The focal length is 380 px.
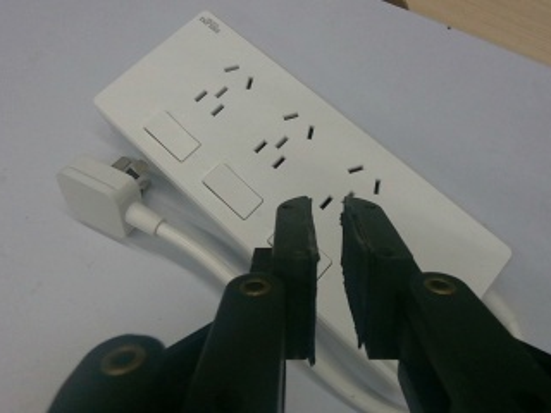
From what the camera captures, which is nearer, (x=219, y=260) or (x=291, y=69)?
(x=219, y=260)

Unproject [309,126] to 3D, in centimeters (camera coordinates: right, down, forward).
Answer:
(1.8, -4.1, 19.3)

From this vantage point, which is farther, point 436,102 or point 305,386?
point 436,102

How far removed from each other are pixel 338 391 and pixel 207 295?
0.257 ft

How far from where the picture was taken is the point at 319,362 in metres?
0.171

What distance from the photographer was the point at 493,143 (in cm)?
21.5

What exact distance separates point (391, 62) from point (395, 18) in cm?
3.7

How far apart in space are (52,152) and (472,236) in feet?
0.761

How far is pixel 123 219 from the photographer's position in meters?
0.184

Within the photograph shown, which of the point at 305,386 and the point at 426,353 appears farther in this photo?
the point at 305,386

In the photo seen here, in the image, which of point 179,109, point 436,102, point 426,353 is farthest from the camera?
point 436,102

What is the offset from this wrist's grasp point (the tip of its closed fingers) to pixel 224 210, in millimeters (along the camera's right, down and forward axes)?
(-38, -4, 69)

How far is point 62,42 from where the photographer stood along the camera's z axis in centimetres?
24.6

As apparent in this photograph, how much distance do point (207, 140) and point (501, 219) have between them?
0.543 ft

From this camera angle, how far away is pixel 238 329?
0.206ft

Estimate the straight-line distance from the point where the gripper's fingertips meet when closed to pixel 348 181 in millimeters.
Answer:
77

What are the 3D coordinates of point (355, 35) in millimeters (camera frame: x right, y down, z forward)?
(53, -112, 241)

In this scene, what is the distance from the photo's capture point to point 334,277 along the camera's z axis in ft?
0.555

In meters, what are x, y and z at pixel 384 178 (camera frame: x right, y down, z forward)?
(0.054, -0.014, 0.183)

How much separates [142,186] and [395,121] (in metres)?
0.150

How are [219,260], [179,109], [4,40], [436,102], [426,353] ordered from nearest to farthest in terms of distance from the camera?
1. [426,353]
2. [219,260]
3. [179,109]
4. [436,102]
5. [4,40]

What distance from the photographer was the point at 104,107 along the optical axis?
20.2 centimetres

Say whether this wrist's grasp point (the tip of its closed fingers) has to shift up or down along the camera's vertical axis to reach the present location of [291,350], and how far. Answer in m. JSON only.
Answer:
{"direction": "down", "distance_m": 0.024}

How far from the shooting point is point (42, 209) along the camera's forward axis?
0.692 ft

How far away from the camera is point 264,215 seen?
0.179 m

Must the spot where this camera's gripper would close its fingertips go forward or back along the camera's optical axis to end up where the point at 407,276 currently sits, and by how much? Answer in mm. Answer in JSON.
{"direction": "back", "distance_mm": 36}

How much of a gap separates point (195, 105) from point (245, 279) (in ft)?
0.477
